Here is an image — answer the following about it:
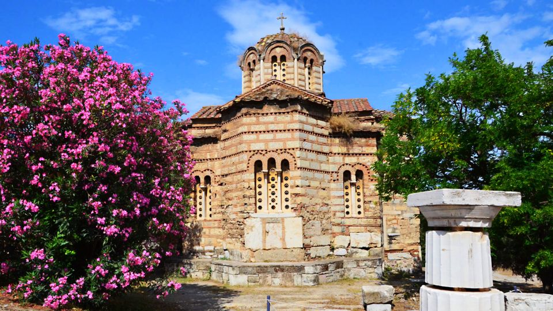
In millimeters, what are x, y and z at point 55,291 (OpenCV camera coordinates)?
(-3560, 2195, 6668)

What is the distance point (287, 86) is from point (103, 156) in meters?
8.62

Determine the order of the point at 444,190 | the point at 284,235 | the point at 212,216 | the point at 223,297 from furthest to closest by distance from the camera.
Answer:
the point at 212,216 → the point at 284,235 → the point at 223,297 → the point at 444,190

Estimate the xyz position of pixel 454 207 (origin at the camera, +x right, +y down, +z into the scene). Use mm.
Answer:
(1708, 495, 3977)

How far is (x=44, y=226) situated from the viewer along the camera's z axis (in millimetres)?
6758

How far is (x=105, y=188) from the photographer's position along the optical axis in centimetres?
699

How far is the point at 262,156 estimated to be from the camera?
14031 millimetres

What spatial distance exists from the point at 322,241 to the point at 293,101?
485 cm

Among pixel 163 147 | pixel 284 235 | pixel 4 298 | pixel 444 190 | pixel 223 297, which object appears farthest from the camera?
pixel 284 235

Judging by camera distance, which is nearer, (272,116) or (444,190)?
(444,190)

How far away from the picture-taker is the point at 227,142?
49.6ft

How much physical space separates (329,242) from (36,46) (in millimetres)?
10347

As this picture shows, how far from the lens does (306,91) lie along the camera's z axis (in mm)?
14906

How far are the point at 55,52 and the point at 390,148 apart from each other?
27.0 ft

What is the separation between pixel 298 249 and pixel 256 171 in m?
2.98

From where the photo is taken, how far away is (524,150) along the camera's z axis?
955 centimetres

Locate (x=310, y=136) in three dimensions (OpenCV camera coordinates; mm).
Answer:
(1168, -649, 14344)

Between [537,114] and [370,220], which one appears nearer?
[537,114]

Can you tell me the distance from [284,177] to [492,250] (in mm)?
6502

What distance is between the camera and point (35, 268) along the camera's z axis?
6680mm

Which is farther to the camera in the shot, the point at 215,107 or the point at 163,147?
the point at 215,107

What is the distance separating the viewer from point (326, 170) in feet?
48.1

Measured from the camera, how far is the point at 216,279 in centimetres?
1387
